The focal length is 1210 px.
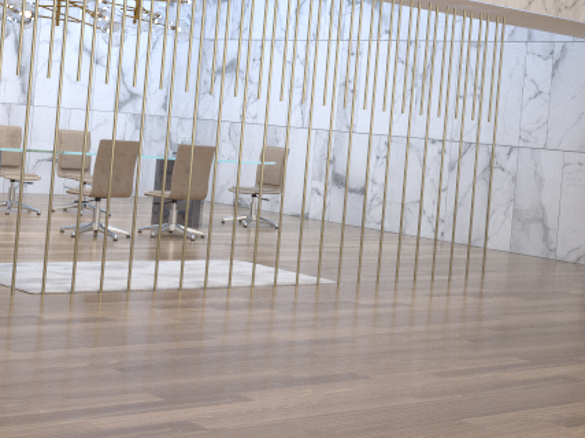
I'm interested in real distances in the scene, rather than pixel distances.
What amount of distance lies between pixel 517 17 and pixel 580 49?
2.51 meters

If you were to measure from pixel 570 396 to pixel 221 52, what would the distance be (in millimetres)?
12660

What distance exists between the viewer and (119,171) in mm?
12040

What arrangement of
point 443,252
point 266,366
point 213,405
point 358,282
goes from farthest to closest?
point 443,252, point 358,282, point 266,366, point 213,405

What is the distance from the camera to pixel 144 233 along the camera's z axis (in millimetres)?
12942

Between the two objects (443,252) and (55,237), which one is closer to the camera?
(55,237)

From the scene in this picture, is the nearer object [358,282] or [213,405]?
[213,405]

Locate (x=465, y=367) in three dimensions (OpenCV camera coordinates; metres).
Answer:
(0.97, 0.83, 7.11)

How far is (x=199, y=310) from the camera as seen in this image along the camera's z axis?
26.9ft

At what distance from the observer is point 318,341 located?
7.47m

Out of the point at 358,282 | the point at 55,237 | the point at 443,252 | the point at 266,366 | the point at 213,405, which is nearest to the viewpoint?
the point at 213,405

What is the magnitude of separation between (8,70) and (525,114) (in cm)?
697

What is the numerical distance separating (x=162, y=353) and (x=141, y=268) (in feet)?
10.7

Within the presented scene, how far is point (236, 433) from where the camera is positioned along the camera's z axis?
513 cm

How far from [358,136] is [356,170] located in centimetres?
46

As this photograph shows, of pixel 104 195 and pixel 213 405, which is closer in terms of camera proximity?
pixel 213 405

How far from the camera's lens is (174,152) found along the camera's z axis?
14.2 m

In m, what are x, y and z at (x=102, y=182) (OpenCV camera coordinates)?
(-1.88, -0.36, 11.92)

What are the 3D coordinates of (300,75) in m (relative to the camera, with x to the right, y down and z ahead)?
(0.12, -2.04, 17.25)

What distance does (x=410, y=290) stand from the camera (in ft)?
33.7

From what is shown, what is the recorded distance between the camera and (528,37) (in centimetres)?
1451

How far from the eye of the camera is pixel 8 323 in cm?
704

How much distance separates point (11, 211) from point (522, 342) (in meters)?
7.60
